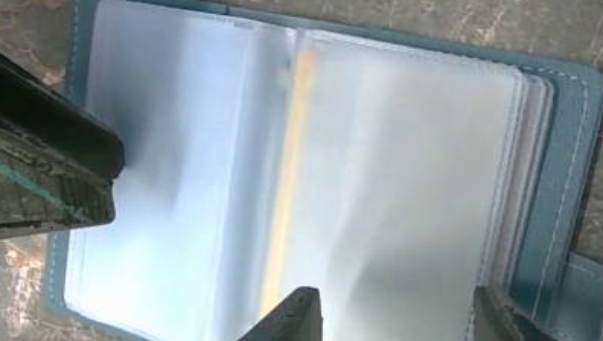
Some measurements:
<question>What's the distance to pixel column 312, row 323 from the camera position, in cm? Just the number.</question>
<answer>12.9</answer>
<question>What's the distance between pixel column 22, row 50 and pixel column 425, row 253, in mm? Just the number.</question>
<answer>153</answer>
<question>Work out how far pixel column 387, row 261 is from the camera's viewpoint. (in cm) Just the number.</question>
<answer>16.3</answer>
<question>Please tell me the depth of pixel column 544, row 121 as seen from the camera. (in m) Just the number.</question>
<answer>0.143</answer>
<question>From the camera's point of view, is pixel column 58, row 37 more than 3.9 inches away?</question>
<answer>Yes.</answer>
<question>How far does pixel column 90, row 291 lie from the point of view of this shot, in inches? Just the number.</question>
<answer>8.5</answer>
